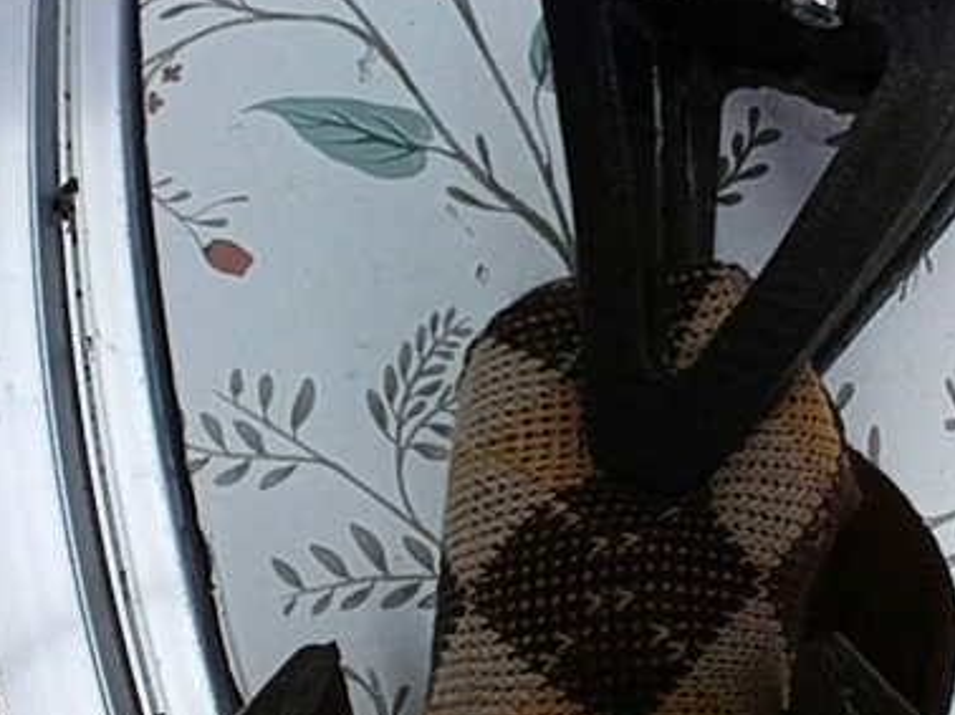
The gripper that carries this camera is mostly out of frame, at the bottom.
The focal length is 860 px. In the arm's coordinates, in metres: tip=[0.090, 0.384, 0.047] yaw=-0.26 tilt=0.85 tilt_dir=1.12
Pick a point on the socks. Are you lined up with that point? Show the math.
Socks: pixel (622, 640)
Spot straight below the gripper: (571, 681)
Offset right in the image ≈ 0.004 m
Offset up in the image ≈ 0.005 m
Image right, in the arm's axes = (cos(yaw), sin(yaw)) = (cos(-0.26), sin(-0.26)) = (0.966, -0.257)
Image up, in the arm's axes = (-sin(yaw), cos(yaw)) = (0.257, 0.966)
Move = offset right * image right + offset up * image up = 0.004 * (0.966, -0.257) + 0.005 * (0.257, 0.966) = (0.005, 0.004) m
Target = tip + move = (0.090, 0.384) + (0.005, 0.004) = (0.095, 0.388) m
Length of the move = sqrt(0.005^2 + 0.004^2) = 0.006 m
Lined up (within 0.02 m)? 0.006 < 0.02, so yes
